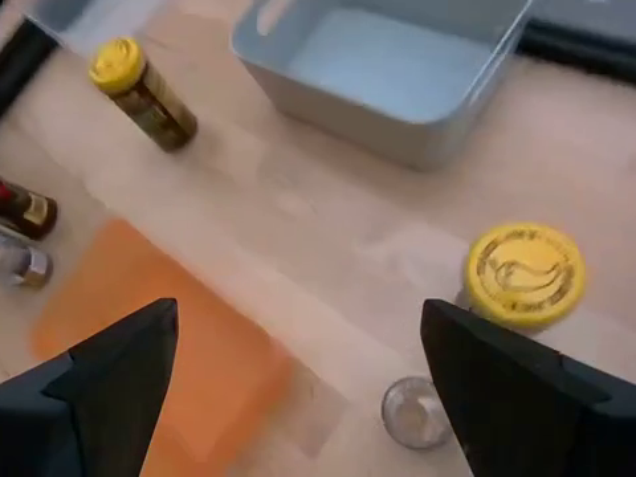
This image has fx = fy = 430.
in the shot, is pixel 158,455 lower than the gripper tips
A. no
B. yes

B

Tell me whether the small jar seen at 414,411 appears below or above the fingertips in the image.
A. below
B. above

A

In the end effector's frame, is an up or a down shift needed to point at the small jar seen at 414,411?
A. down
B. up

A

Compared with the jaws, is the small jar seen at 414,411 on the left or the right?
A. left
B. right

B

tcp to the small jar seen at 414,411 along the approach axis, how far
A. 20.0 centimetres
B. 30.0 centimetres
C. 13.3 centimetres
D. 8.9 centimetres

D

